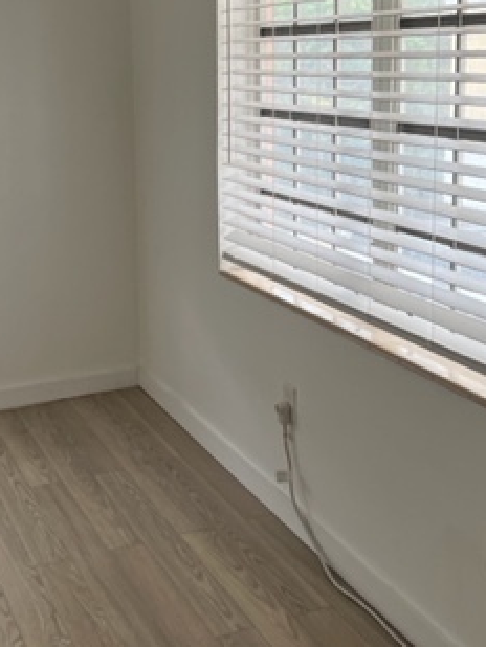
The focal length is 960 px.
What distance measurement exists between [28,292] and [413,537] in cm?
215

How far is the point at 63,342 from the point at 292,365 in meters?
1.52

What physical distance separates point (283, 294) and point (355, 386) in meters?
0.47

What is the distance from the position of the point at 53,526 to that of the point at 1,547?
19 cm

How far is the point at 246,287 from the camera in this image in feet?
10.6

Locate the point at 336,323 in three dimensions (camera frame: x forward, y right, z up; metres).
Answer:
(2.72, 0.26, 0.00)

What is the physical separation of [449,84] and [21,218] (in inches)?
88.4

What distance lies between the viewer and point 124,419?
401 centimetres

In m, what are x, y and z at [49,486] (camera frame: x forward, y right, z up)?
(3.44, -0.68, -0.57)

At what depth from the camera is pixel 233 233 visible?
11.0 ft

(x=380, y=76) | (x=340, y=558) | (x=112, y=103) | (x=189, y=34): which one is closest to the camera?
(x=380, y=76)

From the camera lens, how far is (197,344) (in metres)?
3.70

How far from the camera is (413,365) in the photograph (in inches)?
94.3

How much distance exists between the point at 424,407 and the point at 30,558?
4.39ft

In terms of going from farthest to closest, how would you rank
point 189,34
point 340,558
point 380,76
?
point 189,34
point 340,558
point 380,76

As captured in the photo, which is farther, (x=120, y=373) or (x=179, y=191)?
(x=120, y=373)

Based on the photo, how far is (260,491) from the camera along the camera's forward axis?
10.9 ft

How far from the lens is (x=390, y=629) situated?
8.63 ft

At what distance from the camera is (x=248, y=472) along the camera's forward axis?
133 inches

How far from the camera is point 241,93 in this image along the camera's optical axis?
3.15m

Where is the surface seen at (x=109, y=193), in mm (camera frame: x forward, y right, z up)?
(4099, -578, 564)

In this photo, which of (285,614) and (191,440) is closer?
(285,614)

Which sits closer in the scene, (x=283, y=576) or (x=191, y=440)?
(x=283, y=576)
